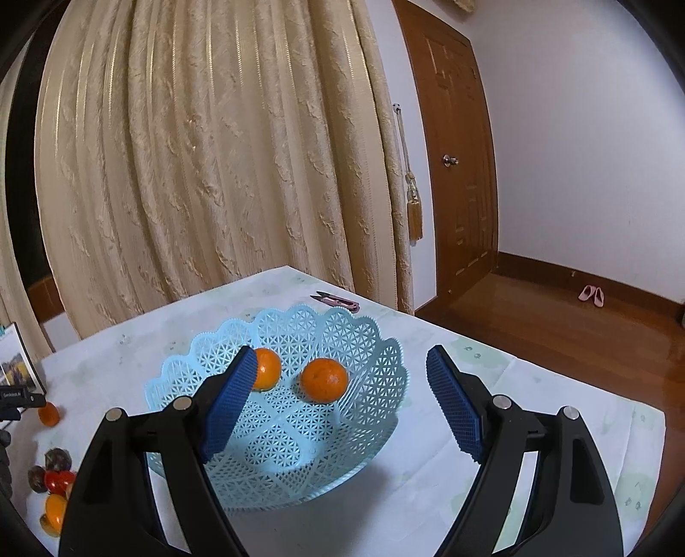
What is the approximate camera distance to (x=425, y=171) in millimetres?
1238

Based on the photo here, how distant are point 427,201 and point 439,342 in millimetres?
1194

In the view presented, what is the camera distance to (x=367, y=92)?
29.73 inches

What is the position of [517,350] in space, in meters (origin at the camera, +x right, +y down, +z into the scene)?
(0.968, 0.377, 1.162)

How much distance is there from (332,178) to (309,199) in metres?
0.097

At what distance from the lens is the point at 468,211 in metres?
1.587

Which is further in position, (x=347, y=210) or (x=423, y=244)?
(x=423, y=244)

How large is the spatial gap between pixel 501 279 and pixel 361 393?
2175mm

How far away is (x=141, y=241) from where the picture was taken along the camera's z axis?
577mm

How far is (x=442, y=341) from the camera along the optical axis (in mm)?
264

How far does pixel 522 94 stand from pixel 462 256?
1.477 meters

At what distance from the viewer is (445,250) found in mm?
1495

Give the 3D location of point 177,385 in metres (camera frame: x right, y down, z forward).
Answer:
(-0.149, 0.096, 0.195)

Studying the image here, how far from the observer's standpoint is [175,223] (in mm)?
627

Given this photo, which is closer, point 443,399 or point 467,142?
point 443,399

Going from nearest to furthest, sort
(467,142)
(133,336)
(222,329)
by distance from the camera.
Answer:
(222,329)
(133,336)
(467,142)

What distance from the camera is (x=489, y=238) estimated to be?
1.872 meters

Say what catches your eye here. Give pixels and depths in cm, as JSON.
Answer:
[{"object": "pale blue lattice plastic basket", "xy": [205, 355], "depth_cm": 23.6}]
